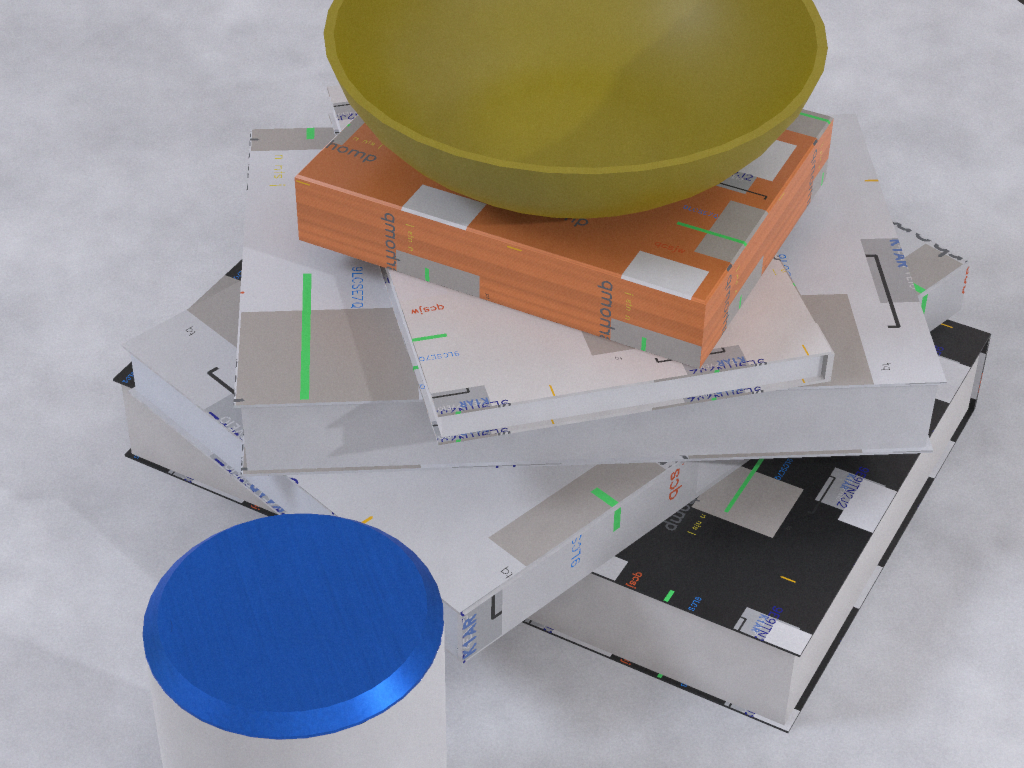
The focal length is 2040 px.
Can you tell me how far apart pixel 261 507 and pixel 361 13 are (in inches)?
6.65

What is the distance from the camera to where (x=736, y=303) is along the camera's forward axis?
606mm

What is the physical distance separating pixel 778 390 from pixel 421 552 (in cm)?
11.6

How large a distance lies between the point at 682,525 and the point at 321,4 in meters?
0.396

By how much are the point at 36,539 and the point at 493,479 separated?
0.163 m

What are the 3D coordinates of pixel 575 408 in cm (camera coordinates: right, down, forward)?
(1.8, 0.7, 59.0)

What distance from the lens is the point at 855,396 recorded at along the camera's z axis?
2.002ft

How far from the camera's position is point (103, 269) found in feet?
2.562

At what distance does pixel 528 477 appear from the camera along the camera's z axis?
0.615m

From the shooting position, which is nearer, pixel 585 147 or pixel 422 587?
pixel 422 587

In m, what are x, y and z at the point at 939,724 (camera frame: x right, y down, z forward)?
(0.129, 0.103, 0.617)

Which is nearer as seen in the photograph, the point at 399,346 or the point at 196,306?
the point at 399,346

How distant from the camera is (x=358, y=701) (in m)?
0.480

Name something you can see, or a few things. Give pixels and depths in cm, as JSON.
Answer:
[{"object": "bowl", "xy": [577, 93], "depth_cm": 64.7}]

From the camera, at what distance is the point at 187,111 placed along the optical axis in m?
0.863

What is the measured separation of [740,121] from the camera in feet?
2.040

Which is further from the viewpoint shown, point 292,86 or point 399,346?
point 292,86

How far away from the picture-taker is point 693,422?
2.011 feet
